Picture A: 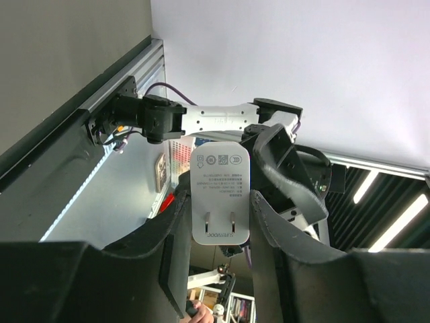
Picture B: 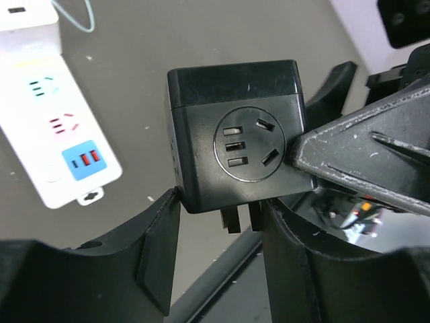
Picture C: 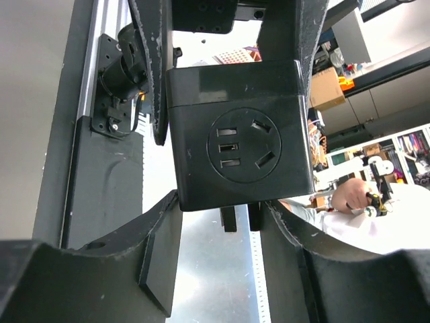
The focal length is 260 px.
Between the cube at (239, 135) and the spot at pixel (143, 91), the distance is 367 mm.
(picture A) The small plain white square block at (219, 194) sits 138 mm from the camera.
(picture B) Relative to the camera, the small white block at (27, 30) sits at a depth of 218 mm.
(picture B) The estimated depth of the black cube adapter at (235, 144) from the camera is 108 mm.
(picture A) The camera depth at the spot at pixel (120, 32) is 535 mm.
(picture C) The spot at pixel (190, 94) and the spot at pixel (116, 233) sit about 59 mm from each other.
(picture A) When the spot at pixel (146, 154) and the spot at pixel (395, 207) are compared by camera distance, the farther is the spot at pixel (395, 207).
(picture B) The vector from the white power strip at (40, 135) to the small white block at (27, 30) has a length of 93 mm.
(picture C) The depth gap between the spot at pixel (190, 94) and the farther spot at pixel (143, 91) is 328 mm.
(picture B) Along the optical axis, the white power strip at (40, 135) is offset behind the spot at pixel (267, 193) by 146 mm.
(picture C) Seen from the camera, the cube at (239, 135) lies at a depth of 108 mm.
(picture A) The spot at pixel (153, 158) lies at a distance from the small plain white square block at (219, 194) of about 780 mm.
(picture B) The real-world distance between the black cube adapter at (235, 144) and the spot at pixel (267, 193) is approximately 25 mm.
